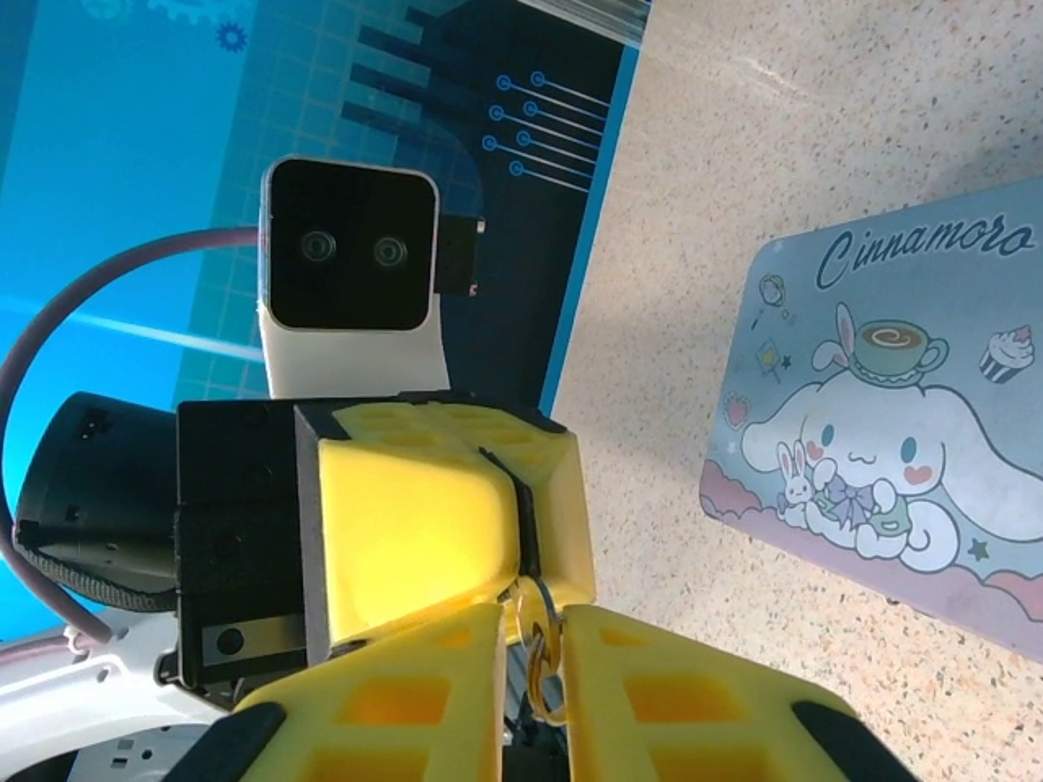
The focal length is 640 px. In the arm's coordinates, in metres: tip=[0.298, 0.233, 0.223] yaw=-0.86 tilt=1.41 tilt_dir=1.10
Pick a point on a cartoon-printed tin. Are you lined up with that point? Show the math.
Cartoon-printed tin: at (879, 408)
Going straight down, the gripper lands at: (533, 634)
Gap right in the picture ≈ -0.023 m (measured in the arm's xy plane; from this camera angle, the point appears right of the landing spot)
Gap up in the picture ≈ 0.100 m
Picture right, in the arm's axes = (cos(yaw), sin(yaw)) = (cos(-0.86), sin(-0.86)) = (0.652, -0.758)
Picture up, in the arm's axes = (-sin(yaw), cos(yaw)) = (0.758, 0.652)
Move = gap right · picture right + gap up · picture up = -0.023 · (0.652, -0.758) + 0.100 · (0.758, 0.652) = (0.061, 0.083) m
Goal = tip + move = (0.298, 0.233) + (0.061, 0.083) = (0.359, 0.316) m
Length of the move = √(0.061² + 0.083²) = 0.103 m
Lined up (within 0.02 m)? 0.103 ≥ 0.02, so no
